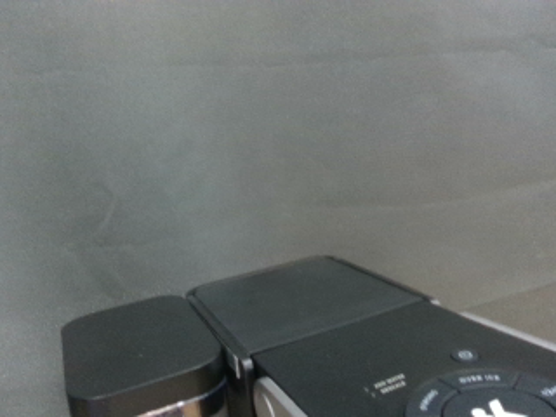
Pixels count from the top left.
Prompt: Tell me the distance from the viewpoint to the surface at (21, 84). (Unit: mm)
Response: 409 mm

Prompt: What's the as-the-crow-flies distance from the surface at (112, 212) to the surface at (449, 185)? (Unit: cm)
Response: 32.4 cm

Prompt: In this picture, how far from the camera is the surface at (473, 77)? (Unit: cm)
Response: 52.4 cm

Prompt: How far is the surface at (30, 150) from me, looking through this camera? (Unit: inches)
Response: 16.5 in

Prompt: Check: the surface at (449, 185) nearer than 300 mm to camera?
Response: No

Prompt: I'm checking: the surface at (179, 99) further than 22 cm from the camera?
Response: Yes

